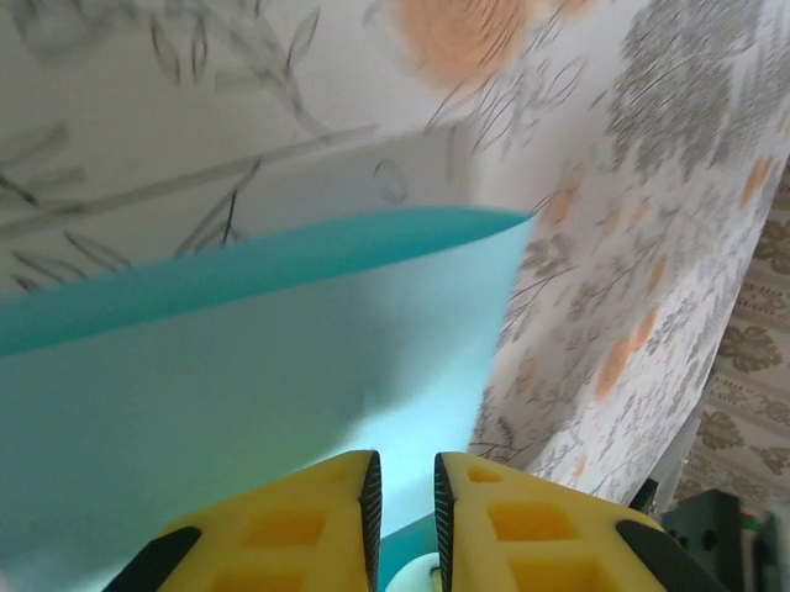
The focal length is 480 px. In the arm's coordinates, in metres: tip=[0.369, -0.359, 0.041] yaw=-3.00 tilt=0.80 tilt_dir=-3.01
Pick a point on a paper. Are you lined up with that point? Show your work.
Paper: pixel (168, 387)
Going straight down, the gripper lands at: (345, 427)
Gap right in the picture ≈ -0.032 m
Gap up in the picture ≈ 0.029 m
Picture right, in the arm's axes = (cos(yaw), sin(yaw)) = (cos(-3.00), sin(-3.00)) = (-0.990, -0.141)
Picture up, in the arm's axes = (-sin(yaw), cos(yaw)) = (0.141, -0.990)
Move = gap right × picture right + gap up × picture up = -0.032 × (-0.990, -0.141) + 0.029 × (0.141, -0.990) = (0.036, -0.024) m
New position = tip + move = (0.369, -0.359) + (0.036, -0.024) = (0.405, -0.383) m
Distance to move = √(0.036² + (-0.024)²) = 0.043 m
Lined up (within 0.02 m)? 0.043 ≥ 0.02, so no
